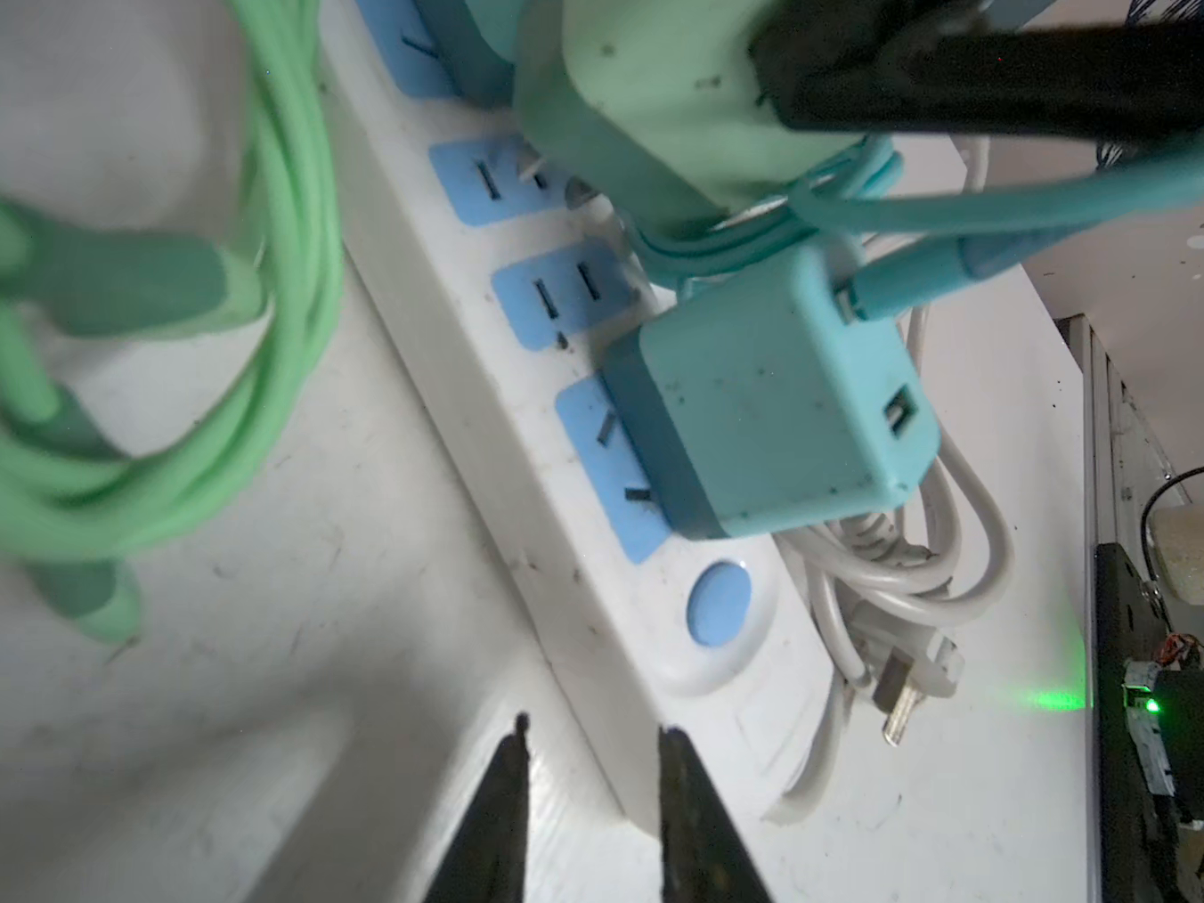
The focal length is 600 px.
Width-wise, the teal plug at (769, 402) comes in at 0.048 m.
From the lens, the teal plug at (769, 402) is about 0.095 m away.
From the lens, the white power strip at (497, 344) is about 0.105 m away.
